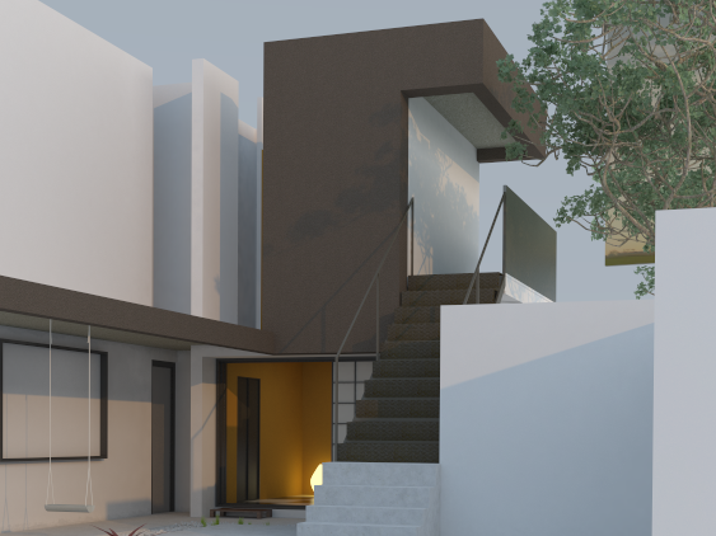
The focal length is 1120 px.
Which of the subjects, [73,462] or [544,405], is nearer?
[544,405]

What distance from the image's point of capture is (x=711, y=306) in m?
6.01

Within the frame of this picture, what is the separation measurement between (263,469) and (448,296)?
14.6 ft

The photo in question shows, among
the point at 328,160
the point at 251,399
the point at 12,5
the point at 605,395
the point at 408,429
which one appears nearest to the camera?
the point at 605,395

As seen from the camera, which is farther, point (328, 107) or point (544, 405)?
point (328, 107)

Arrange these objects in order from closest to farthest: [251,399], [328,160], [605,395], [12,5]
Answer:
[605,395] → [12,5] → [328,160] → [251,399]

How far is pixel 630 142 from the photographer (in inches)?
468

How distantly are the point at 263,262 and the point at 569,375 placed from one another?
16.0 ft

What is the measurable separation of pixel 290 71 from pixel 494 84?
2444mm

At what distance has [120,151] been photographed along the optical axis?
14.5 meters

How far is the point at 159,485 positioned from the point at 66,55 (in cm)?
545

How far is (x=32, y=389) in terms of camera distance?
12411mm

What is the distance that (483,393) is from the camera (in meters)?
10.5

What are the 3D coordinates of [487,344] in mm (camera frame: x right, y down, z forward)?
(1219, 715, 10547)

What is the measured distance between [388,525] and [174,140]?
7.63 m

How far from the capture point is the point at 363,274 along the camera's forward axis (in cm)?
1340

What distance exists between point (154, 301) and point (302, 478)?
3609mm

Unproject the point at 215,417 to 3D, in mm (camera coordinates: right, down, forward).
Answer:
(-1851, 1930, 14577)

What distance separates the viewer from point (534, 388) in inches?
407

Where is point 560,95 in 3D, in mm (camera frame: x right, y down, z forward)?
(2091, -1753, 11919)

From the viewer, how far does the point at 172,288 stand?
1557cm

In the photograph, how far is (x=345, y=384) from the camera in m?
14.1

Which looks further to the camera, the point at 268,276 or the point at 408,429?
the point at 268,276
